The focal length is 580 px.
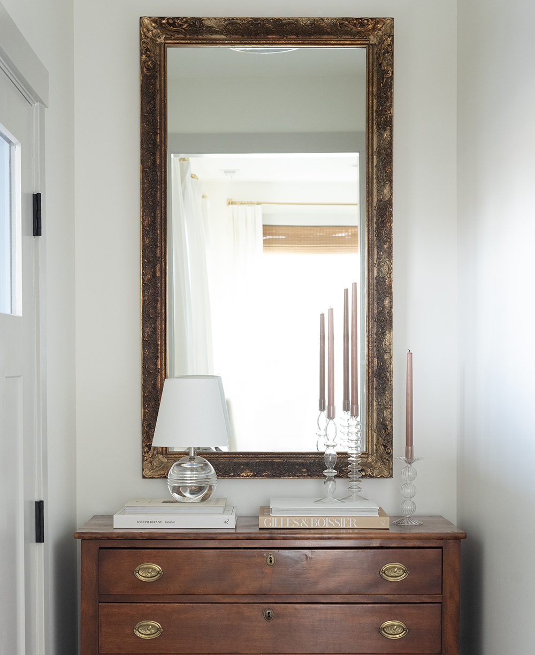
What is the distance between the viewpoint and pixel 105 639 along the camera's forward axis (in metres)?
1.69

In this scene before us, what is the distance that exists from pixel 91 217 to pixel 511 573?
1713 millimetres

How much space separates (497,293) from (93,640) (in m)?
1.55

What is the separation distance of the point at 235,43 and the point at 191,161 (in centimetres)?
43

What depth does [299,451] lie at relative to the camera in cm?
199

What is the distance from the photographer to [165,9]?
80.0 inches

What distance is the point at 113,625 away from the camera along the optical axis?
5.54 feet

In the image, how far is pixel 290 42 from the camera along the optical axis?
2006 millimetres

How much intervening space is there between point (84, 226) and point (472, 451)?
59.4 inches

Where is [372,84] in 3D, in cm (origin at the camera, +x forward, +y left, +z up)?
(201, -36, 84)

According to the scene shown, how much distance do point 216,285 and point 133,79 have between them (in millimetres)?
777

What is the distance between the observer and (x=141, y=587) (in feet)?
5.56

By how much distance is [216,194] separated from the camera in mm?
2010

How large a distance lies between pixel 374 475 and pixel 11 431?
1.16 m

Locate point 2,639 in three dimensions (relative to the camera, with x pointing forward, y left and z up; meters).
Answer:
(1.40, 0.64, -0.75)

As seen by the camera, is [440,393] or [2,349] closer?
[2,349]

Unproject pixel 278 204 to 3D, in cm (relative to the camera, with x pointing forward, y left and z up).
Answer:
(200, -4, 43)

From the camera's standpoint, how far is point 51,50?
1.78 meters

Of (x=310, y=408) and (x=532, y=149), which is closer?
(x=532, y=149)

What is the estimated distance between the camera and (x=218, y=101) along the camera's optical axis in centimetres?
201

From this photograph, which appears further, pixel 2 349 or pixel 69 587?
pixel 69 587
